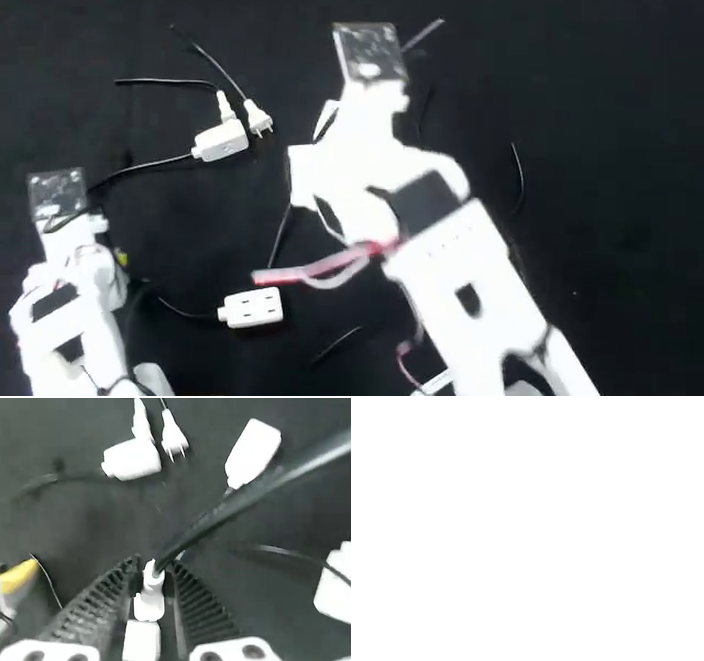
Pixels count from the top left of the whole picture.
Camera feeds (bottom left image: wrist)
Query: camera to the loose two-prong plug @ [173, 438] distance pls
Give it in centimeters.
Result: Around 27 centimeters
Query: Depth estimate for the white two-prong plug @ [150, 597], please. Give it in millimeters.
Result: Around 125 millimeters
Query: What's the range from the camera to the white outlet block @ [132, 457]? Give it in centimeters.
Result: Around 26 centimeters
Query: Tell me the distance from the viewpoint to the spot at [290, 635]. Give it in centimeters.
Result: Around 23 centimeters
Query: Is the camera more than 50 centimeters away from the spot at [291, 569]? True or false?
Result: False
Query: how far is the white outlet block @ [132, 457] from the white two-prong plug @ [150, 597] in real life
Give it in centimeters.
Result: Around 18 centimeters
